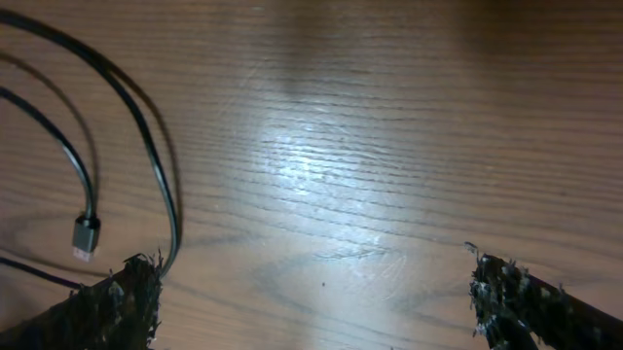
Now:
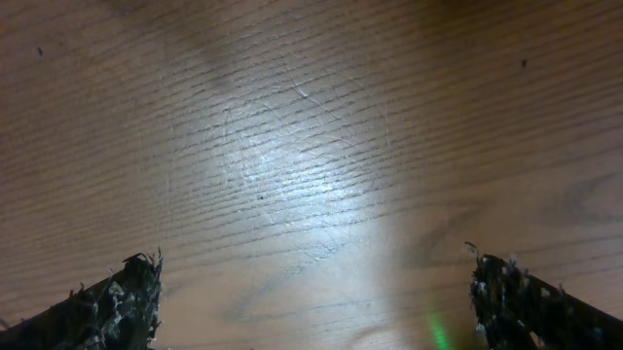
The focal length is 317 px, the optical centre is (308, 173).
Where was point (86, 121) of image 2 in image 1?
[464, 36]
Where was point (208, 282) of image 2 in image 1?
[419, 260]
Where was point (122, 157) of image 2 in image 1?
[463, 90]
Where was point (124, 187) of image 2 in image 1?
[434, 124]
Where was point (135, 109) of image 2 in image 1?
[527, 44]
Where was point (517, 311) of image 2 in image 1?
on the gripper
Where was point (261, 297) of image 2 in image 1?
[456, 298]
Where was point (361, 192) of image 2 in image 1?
out of view
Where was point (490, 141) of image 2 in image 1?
out of view
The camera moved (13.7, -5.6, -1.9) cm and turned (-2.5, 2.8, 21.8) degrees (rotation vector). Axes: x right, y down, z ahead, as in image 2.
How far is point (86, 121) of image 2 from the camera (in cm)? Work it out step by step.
In image 1: (464, 36)
Lens distortion: small
Corrected for the turn = (464, 36) rotated by (2.5, -2.8, -21.8) degrees = (385, -24)
Disparity in x = 385 - 86 = 299 px
Pixels from centre = 385 - 308 = 77 px
Depth = (focal length * move right - pixels from centre * move ahead) / disparity = (317 * 13.7 - 77 * (-1.9)) / 299 = (4342.9 - (-146.3)) / 299 = 4489.2 / 299 = 15.0 cm
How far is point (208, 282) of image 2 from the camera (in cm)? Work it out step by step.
In image 1: (419, 260)
Lens distortion: small
Corrected for the turn = (419, 260) rotated by (2.5, -2.8, -21.8) degrees = (422, 201)
Disparity in x = 422 - 208 = 214 px
Pixels from centre = 422 - 308 = 114 px
Depth = (focal length * move right - pixels from centre * move ahead) / disparity = (317 * 13.7 - 114 * (-1.9)) / 214 = (4342.9 - (-216.6)) / 214 = 4559.5 / 214 = 21.3 cm
